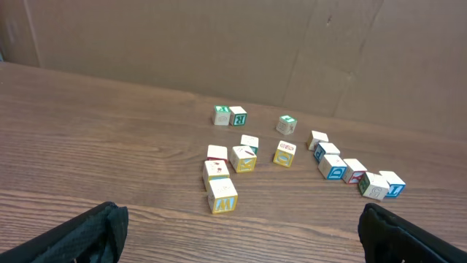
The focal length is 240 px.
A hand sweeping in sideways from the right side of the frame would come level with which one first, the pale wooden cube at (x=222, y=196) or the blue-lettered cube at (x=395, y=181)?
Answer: The blue-lettered cube
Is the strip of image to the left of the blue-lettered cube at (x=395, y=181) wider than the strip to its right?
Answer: Yes
